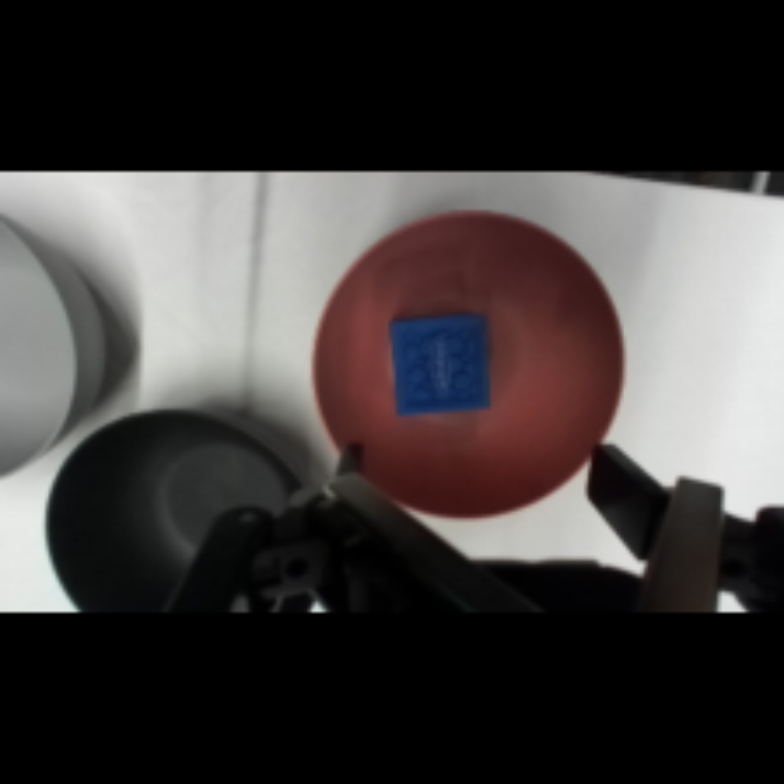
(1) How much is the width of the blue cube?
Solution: 2.2 in.
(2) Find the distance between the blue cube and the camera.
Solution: 10.5 in.
